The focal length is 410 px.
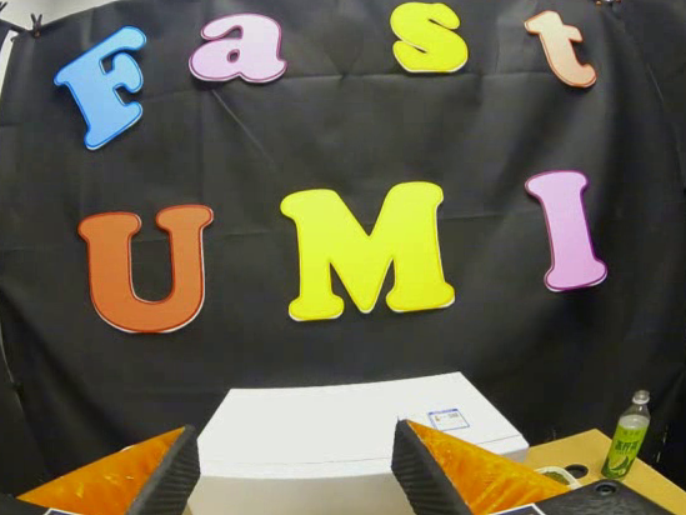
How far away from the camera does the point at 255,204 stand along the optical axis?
79.3 centimetres

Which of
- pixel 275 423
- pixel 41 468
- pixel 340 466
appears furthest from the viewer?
pixel 41 468

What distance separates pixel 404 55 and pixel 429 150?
277 millimetres

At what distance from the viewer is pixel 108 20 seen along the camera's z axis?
29.64 inches

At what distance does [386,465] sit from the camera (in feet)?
1.204

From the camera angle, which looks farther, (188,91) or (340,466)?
(188,91)

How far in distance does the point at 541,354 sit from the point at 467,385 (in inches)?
14.11

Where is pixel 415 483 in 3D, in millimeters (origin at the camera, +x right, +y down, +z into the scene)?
(27, 87, 116)

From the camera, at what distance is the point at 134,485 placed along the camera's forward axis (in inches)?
3.54

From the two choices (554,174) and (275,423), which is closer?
(275,423)

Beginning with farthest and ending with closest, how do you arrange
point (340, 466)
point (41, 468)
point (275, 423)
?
point (41, 468), point (275, 423), point (340, 466)

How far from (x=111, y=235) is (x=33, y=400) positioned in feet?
1.688

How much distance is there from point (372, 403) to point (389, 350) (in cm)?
27.9

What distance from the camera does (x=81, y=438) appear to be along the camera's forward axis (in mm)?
714

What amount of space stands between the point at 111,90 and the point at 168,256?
0.484 metres

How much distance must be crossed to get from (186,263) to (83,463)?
65.5 centimetres

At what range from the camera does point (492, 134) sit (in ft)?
2.732

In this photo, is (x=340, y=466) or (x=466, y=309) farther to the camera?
(x=466, y=309)

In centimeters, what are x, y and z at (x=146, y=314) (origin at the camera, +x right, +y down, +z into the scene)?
(-40.2, 13.5, 74.5)

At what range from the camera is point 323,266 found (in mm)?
803

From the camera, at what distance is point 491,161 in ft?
2.732

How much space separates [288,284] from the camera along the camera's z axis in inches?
31.27

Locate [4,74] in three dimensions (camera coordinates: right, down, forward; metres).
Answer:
(-0.914, -0.588, 0.687)
